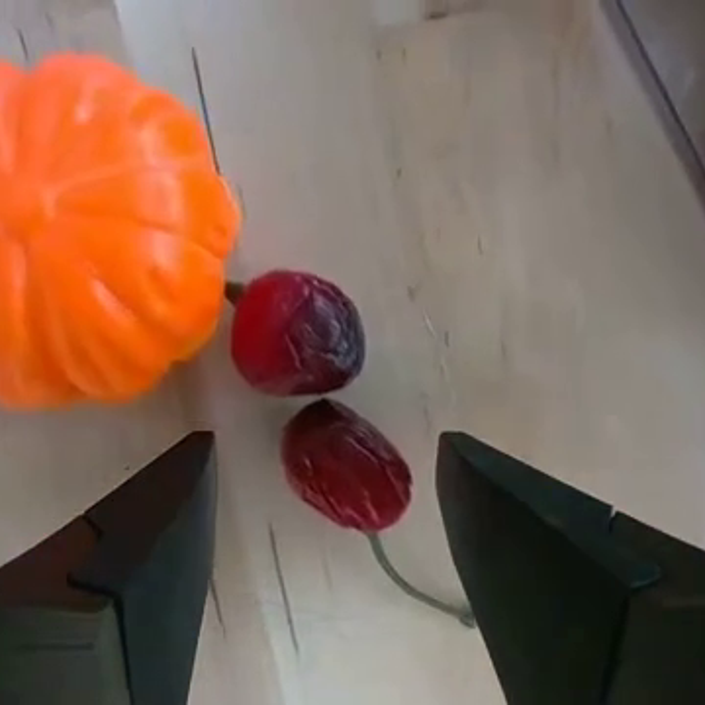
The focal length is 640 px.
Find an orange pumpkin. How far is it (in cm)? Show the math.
Position in the image: (53, 226)
Endpoints: (37, 63), (67, 403)
Apparent size = sqrt((67 - 37)^2 + (403 - 63)^2) = 341 px
Real size: about 4.6 cm
Distance = focal length * real size / apparent size = 640 * 4.6 / 341 = 8.6 cm
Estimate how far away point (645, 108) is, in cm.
12.6
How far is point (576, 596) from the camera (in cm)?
6.8
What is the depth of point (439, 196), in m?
0.122
